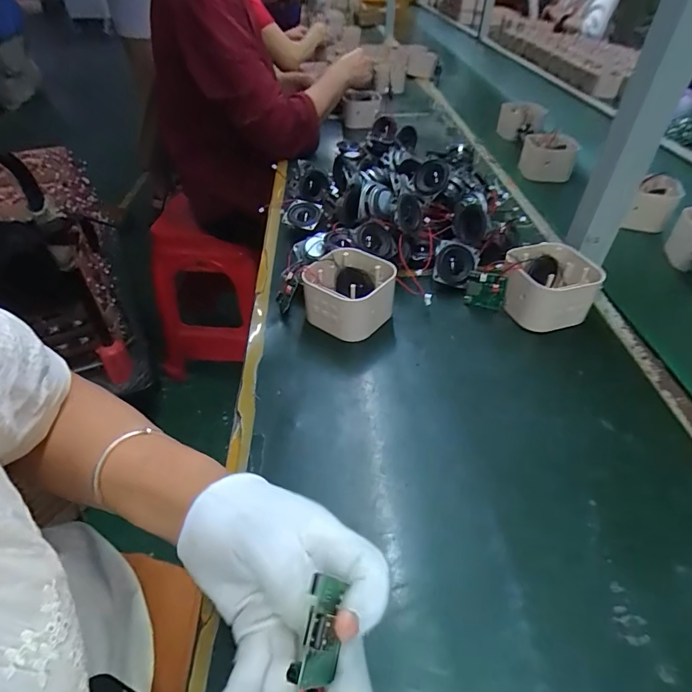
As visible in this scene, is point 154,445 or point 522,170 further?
point 522,170

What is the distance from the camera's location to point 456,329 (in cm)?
50.2

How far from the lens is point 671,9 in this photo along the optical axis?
388mm

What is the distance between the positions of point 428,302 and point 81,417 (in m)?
0.366

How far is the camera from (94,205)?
1482 mm

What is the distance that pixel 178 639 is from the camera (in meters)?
0.395

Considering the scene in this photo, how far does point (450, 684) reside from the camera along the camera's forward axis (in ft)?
0.869

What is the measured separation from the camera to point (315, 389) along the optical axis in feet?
1.438

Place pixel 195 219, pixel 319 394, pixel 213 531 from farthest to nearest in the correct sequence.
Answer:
1. pixel 195 219
2. pixel 319 394
3. pixel 213 531

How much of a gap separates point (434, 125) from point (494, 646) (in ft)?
3.708

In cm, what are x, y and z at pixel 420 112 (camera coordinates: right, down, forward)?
(18.9, -59.2, 110.8)

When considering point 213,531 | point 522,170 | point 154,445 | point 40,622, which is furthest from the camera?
point 522,170

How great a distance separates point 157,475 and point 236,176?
769 mm

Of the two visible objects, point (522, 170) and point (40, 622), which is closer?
point (40, 622)

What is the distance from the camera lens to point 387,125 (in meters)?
0.819

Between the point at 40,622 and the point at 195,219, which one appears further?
the point at 195,219

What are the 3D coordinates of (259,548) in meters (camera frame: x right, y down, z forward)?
(-0.046, 0.107, 0.231)

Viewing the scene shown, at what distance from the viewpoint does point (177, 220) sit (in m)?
1.093

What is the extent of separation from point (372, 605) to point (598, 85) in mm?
1556

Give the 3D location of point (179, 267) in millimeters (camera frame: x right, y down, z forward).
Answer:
(-443, -211, 1168)

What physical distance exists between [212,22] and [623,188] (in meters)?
0.696

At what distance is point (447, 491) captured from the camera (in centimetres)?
35.5

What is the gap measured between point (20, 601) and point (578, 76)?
72.72 inches
